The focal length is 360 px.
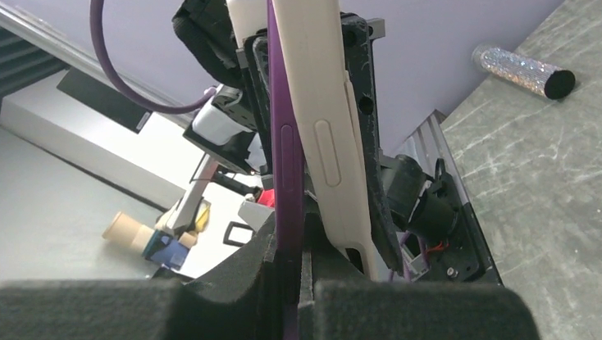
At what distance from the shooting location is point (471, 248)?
17.23 inches

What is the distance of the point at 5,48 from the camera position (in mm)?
2804

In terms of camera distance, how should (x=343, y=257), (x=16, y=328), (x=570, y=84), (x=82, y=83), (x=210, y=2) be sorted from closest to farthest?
(x=16, y=328), (x=343, y=257), (x=210, y=2), (x=570, y=84), (x=82, y=83)

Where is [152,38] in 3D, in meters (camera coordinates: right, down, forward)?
(-0.288, -0.256, 0.699)

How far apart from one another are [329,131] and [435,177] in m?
0.545

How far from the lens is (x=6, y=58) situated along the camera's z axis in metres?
2.840

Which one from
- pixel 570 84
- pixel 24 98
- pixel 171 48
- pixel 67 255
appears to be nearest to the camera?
pixel 570 84

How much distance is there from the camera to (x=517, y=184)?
1.425 feet

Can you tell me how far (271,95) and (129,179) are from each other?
3.461 meters

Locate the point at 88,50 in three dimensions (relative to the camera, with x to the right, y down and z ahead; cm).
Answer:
(-42.9, -24.1, 72.4)

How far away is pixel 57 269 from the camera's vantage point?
255.9 cm

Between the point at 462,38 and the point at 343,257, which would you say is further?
the point at 462,38

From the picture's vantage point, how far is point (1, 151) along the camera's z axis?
2.904 meters

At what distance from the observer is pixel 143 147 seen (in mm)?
3220

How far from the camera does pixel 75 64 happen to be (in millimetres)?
719

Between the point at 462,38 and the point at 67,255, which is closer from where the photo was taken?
the point at 462,38

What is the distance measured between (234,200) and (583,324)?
307.7 centimetres

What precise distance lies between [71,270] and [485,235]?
9.657 feet

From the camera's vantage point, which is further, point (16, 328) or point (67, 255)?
point (67, 255)

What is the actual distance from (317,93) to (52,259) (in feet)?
10.353

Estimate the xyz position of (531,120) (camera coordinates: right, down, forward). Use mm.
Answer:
(310, -66, 470)

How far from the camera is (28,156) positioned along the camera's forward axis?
9.803ft

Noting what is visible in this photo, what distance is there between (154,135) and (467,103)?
10.468 ft
